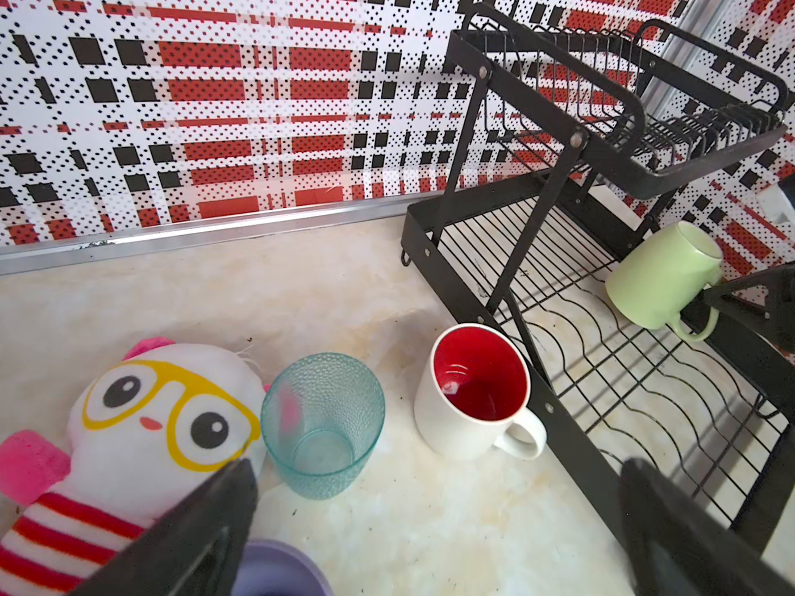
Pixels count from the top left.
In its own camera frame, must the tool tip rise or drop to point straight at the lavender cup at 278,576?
Down.

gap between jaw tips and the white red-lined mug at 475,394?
Approximately 28.8cm.

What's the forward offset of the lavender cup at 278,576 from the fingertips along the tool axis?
Approximately 4.4cm.

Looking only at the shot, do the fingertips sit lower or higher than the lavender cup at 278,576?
Higher.

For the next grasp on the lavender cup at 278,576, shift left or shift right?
Left.

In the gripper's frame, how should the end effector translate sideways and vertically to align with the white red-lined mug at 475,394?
4.2cm right, 18.6cm down.

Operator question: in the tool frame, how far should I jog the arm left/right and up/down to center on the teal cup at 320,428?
9.6cm left, 17.7cm down.

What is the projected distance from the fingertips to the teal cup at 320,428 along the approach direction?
Approximately 16.9cm.

